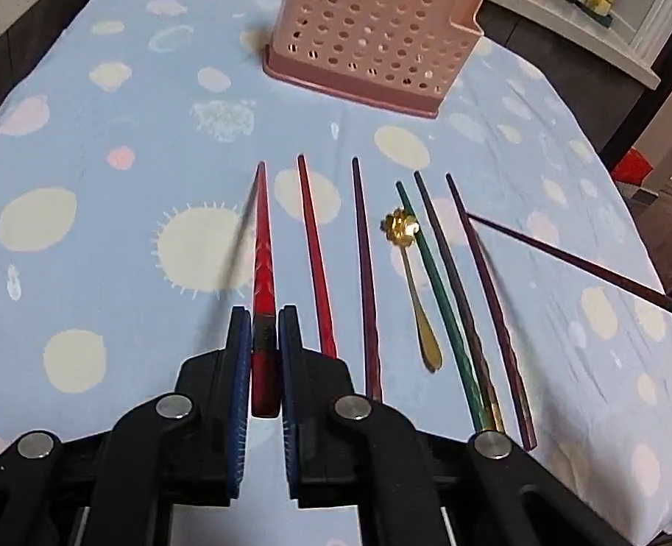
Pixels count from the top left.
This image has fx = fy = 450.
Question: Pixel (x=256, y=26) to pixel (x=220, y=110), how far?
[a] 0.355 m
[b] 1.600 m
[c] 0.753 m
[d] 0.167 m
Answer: d

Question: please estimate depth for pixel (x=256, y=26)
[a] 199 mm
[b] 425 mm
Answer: b

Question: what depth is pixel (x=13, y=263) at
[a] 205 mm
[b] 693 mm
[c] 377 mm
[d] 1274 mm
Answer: a

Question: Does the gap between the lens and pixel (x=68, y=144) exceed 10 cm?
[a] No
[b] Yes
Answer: b

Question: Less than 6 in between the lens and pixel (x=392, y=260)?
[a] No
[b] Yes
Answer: a

